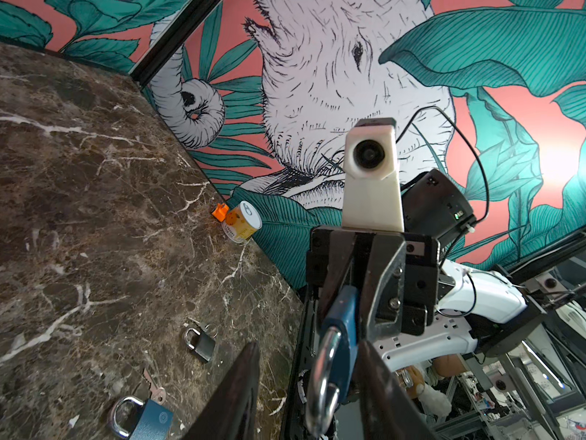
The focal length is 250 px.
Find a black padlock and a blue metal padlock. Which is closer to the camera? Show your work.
Black padlock: pixel (201, 349), depth ≈ 35.8 cm
Blue metal padlock: pixel (157, 417), depth ≈ 26.7 cm
Comparison: 26.7 < 35.8
Closer to the camera: blue metal padlock
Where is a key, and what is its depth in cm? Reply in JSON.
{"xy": [157, 393], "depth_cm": 29.2}
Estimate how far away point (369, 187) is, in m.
0.19
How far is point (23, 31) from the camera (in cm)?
41.4
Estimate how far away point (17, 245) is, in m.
0.26
